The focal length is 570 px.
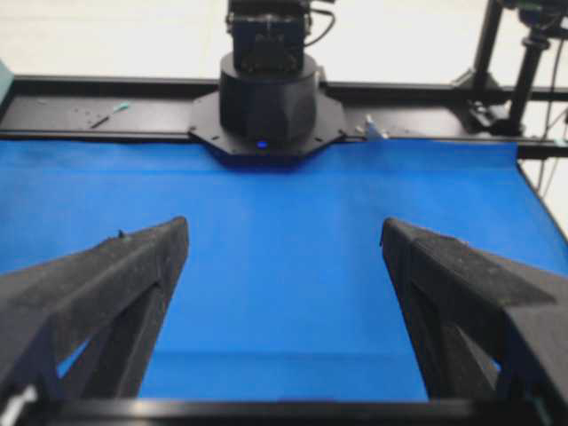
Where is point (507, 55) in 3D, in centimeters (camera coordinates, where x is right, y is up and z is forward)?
(90.1, 59.6, 217.7)

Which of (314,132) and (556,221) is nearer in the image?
(556,221)

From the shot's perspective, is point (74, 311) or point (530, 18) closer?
point (74, 311)

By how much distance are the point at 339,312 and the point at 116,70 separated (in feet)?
6.518

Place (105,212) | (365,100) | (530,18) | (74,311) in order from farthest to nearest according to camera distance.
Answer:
(365,100) → (105,212) → (530,18) → (74,311)

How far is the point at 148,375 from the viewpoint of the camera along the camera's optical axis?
0.426 metres

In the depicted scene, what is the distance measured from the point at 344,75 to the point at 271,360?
182.7cm

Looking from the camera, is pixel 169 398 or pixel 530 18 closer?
pixel 169 398

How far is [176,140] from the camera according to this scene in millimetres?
687

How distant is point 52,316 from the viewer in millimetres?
93

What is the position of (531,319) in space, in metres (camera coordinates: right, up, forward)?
(0.041, -0.017, 0.089)

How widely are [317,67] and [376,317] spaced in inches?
13.07

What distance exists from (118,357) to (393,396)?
0.330 m

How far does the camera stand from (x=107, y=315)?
112 millimetres

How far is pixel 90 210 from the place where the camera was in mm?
591

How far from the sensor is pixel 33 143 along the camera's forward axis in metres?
0.684

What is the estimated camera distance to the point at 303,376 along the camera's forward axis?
1.410ft

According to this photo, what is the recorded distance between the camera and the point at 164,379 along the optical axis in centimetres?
42.3

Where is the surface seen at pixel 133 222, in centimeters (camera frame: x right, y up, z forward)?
(-14.4, -1.3, 57.7)

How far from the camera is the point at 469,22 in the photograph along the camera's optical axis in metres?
2.697

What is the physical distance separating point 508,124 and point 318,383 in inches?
20.05

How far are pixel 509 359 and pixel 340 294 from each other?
41.9cm

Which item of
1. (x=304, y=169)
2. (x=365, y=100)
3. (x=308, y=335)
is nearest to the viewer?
(x=308, y=335)
